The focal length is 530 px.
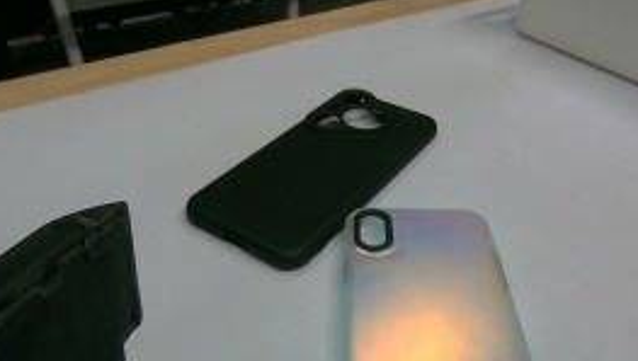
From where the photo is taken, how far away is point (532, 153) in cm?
33.6

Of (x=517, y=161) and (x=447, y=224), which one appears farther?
(x=517, y=161)

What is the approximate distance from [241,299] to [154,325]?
3.8 centimetres

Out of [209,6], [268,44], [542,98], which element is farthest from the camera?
[209,6]

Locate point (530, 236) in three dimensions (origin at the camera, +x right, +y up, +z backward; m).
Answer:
(0.113, -0.030, -0.274)

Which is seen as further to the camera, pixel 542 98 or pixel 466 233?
pixel 542 98

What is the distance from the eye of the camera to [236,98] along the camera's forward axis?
0.393 metres

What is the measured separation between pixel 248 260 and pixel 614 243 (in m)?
0.191

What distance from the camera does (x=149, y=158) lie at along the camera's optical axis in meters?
0.330

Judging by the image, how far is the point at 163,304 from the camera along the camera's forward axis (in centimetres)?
23.7

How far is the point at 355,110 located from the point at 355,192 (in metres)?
0.094

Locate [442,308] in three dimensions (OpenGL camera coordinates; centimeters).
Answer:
(5.4, -5.6, -22.5)

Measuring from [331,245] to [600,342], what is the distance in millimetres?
131

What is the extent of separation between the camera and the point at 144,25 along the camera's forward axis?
213.2 cm

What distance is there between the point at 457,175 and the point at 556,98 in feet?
0.472

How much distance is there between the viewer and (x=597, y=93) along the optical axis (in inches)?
15.98

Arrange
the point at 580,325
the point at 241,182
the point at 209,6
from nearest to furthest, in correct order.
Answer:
the point at 580,325 < the point at 241,182 < the point at 209,6

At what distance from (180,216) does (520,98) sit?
0.880ft

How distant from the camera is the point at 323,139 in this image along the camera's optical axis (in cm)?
33.0

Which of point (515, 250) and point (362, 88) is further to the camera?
point (362, 88)

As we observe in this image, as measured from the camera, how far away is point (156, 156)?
1.087 feet

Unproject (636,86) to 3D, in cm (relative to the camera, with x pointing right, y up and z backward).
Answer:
(25.8, 7.7, -41.6)

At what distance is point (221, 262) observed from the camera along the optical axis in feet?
0.844
